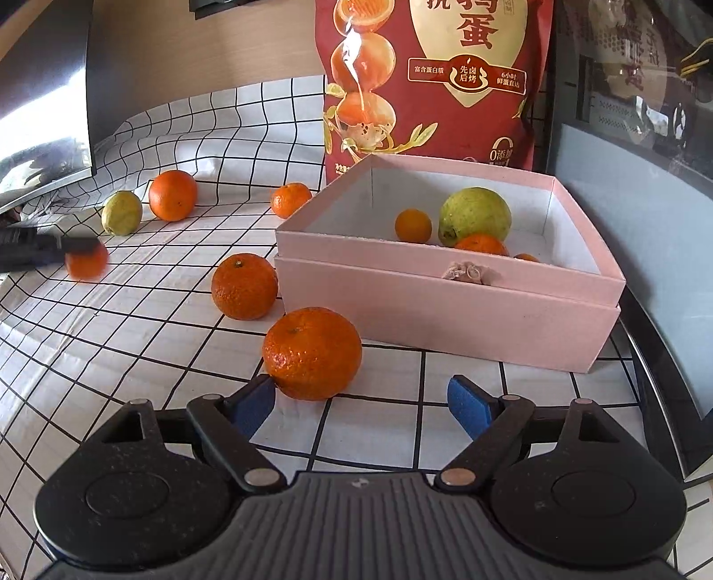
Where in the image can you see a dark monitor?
[45, 103]

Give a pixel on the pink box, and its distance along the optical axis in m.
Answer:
(446,308), 0.172 m

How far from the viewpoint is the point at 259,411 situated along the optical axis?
0.360 ft

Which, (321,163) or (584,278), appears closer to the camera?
(584,278)

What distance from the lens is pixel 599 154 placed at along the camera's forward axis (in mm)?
207

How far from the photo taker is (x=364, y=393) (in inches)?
6.80

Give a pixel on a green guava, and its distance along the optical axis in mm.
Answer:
[475,214], 244 mm

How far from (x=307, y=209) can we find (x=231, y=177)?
272 mm

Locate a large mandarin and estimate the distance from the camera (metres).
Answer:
(312, 353), 0.142 metres

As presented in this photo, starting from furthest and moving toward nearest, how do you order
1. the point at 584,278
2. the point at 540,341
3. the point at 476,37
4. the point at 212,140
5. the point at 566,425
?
the point at 212,140
the point at 476,37
the point at 540,341
the point at 584,278
the point at 566,425

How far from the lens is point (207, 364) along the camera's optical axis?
0.627 ft

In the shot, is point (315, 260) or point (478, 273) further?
point (315, 260)

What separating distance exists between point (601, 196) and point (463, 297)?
17.5 centimetres

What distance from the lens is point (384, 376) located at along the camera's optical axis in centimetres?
18.2

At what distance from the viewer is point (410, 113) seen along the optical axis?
296mm

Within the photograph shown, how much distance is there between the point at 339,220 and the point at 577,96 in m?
0.319

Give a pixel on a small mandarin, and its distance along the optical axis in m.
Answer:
(291, 200), 0.339 m

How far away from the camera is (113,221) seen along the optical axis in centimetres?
34.3

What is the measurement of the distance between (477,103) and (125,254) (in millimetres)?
424

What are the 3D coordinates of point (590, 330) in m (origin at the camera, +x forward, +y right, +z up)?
(0.150, 0.125, -0.016)

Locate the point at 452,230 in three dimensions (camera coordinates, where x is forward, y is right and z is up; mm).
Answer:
(254, 73, 57)

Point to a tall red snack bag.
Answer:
(428,76)

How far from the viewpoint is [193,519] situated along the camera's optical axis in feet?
0.134
